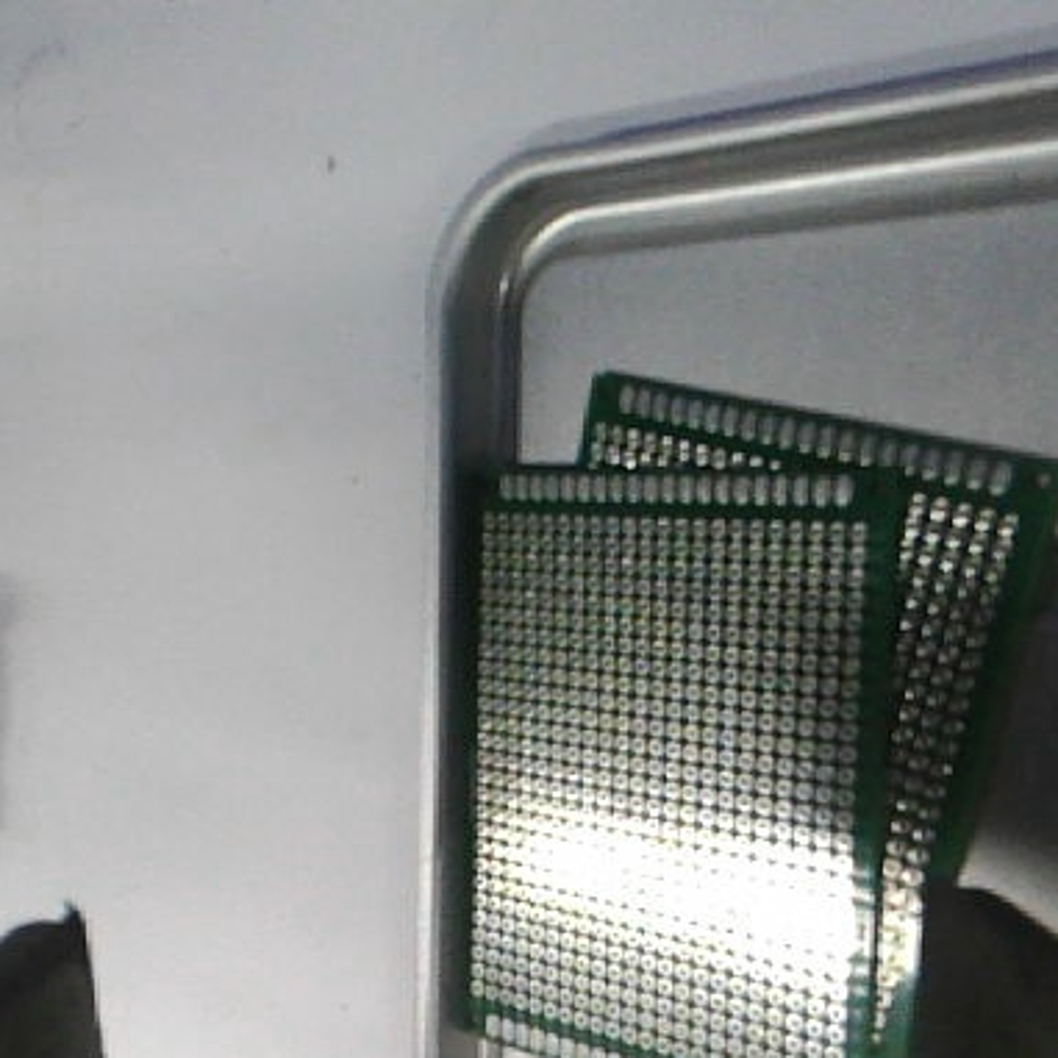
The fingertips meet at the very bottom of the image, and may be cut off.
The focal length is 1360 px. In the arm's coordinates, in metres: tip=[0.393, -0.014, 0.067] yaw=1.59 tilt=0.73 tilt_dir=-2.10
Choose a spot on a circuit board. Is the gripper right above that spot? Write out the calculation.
Circuit board: pixel (698, 792)
Spot straight below the gripper: (812, 895)
Gap right in the picture ~ -0.015 m
Gap up in the picture ~ 0.011 m
Picture right, in the arm's axes = (cos(yaw), sin(yaw)) = (cos(1.59), sin(1.59)) = (-0.019, 1.000)
Picture up, in the arm's axes = (-sin(yaw), cos(yaw)) = (-1.000, -0.019)
Move = gap right * picture right + gap up * picture up = -0.015 * (-0.019, 1.000) + 0.011 * (-1.000, -0.019) = (-0.011, -0.015) m
Target = tip + move = (0.393, -0.014) + (-0.011, -0.015) = (0.382, -0.029) m
Distance to move = sqrt((-0.011)**2 + (-0.015)**2) = 0.019 m
Lined up (within 0.02 m)? 0.019 < 0.02, so yes
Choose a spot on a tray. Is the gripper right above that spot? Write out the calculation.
Tray: pixel (765, 151)
Spot straight below the gripper: (812, 895)
Gap right in the picture ~ -0.001 m
Gap up in the picture ~ 0.087 m
Picture right, in the arm's axes = (cos(yaw), sin(yaw)) = (cos(1.59), sin(1.59)) = (-0.019, 1.000)
Picture up, in the arm's axes = (-sin(yaw), cos(yaw)) = (-1.000, -0.019)
Move = gap right * picture right + gap up * picture up = -0.001 * (-0.019, 1.000) + 0.087 * (-1.000, -0.019) = (-0.087, -0.003) m
Target = tip + move = (0.393, -0.014) + (-0.087, -0.003) = (0.306, -0.017) m
Distance to move = sqrt((-0.087)**2 + (-0.003)**2) = 0.087 m
Lined up (within 0.02 m)? 0.087 >= 0.02, so no
